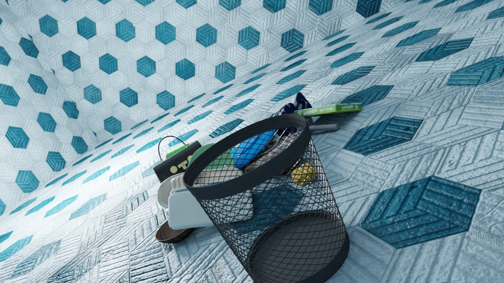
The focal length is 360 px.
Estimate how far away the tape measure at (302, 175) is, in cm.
87.6
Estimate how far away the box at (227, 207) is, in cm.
90.4
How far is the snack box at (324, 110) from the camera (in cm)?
114.5
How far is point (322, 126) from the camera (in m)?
1.077
